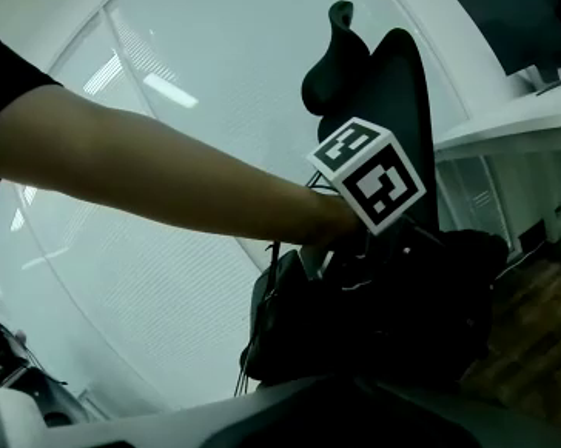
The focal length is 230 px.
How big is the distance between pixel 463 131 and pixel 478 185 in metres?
0.53

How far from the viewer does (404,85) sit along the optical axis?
373mm

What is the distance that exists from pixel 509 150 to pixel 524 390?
803mm

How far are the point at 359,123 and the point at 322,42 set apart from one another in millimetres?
1023

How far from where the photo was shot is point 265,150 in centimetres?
104.0

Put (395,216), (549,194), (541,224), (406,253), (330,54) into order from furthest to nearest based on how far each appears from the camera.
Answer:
(541,224) → (549,194) → (330,54) → (406,253) → (395,216)

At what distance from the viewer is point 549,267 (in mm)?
648

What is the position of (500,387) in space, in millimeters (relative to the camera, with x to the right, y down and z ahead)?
(754, 576, 458)

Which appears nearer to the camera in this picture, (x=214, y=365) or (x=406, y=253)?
(x=406, y=253)

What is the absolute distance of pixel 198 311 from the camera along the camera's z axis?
1.21 metres

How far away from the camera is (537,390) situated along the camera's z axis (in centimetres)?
33.9

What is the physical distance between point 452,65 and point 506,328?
125.2 centimetres

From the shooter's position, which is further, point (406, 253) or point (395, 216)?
point (406, 253)

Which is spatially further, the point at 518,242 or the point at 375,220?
the point at 518,242

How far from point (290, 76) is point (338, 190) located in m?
1.00

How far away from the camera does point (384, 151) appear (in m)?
0.18

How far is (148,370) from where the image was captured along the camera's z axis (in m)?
1.35

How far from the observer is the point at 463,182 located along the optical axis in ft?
2.99

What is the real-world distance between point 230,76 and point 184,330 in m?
1.31

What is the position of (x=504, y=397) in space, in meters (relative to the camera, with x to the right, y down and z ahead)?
(0.737, 0.591, 0.414)

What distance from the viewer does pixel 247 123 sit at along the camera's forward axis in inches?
40.82

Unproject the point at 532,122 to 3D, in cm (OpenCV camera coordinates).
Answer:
(43.0, -21.1, 25.5)

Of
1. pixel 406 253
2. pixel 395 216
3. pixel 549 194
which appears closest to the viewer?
pixel 395 216
